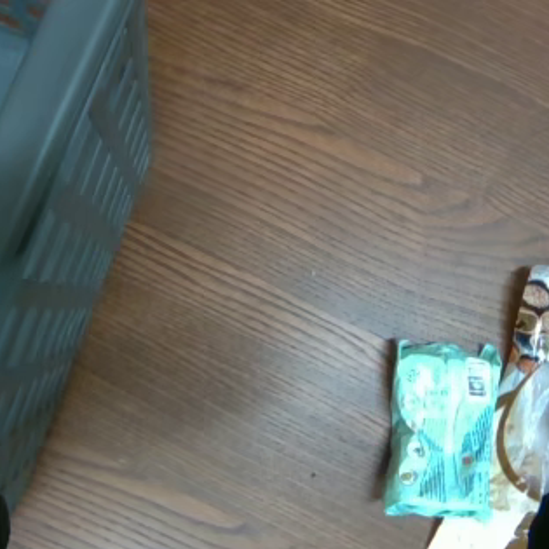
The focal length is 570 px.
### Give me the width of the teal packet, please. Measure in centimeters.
6.9 cm

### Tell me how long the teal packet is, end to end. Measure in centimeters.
11.7 cm

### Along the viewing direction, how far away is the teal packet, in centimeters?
38.9 cm

